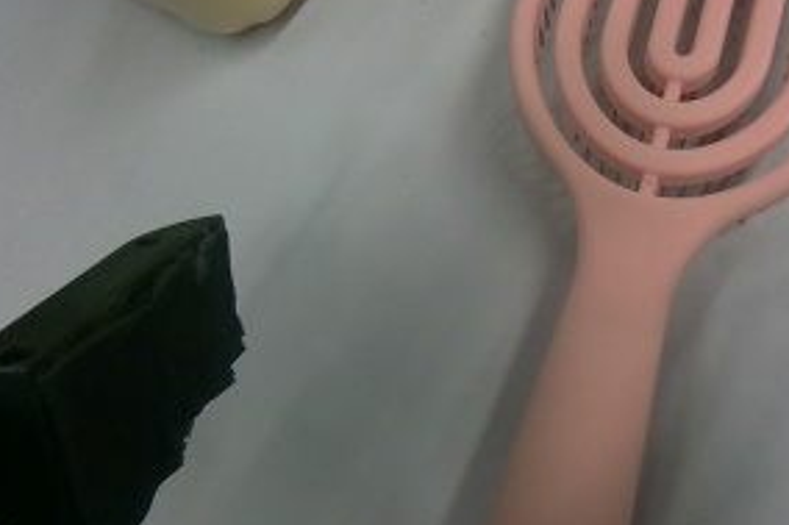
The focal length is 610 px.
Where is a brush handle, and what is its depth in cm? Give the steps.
Position in the image: (562, 512)
Endpoints: (537, 385), (648, 410)
Span in pixels = √((648 − 537)² + (410 − 385)²) = 114 px
Physical span ≈ 2.1 cm
Depth = focal length × physical span / span in pixels = 610 × 2.1 / 114 = 11.2 cm
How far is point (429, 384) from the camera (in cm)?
14.6
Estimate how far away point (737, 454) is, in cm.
12.9
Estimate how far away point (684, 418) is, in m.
0.13
